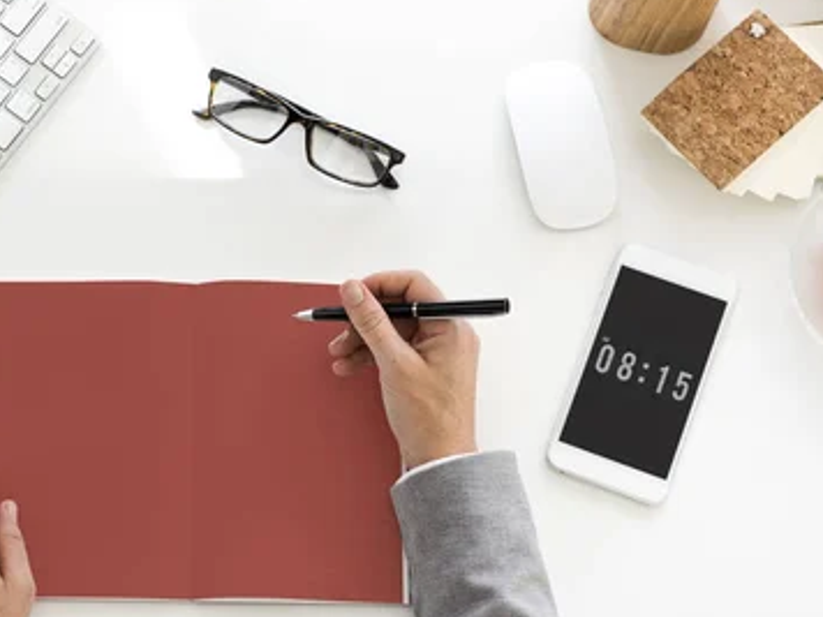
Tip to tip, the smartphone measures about 15 centimeters.
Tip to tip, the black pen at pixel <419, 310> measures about 13 centimeters.
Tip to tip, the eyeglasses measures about 14 centimeters.
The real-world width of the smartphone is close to 8 centimeters.
